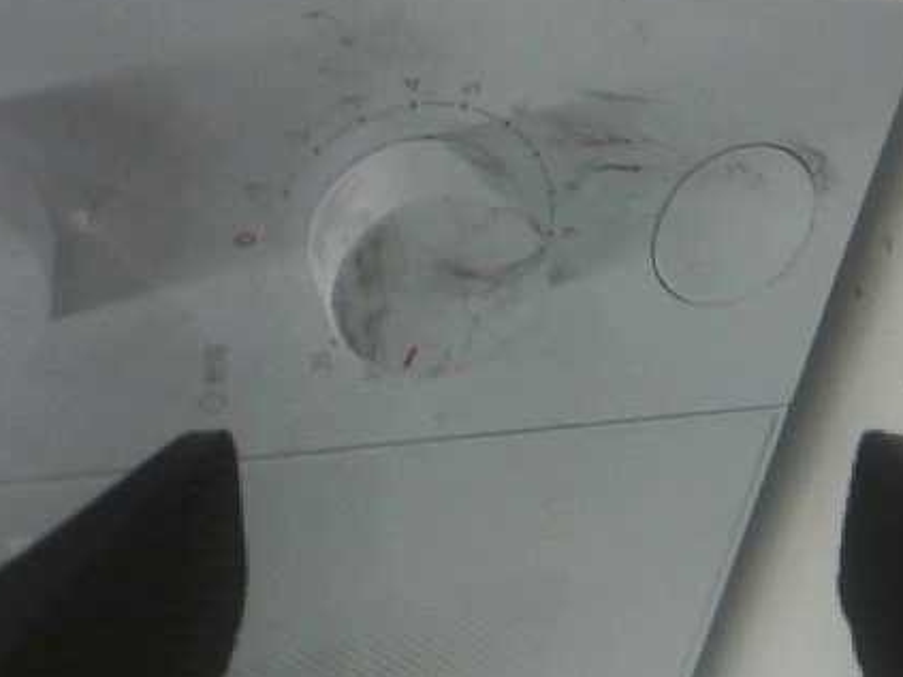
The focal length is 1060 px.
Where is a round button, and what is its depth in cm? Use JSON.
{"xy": [737, 221], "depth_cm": 20.8}
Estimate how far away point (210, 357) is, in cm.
18.1
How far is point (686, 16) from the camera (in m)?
0.182
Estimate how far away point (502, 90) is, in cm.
17.6
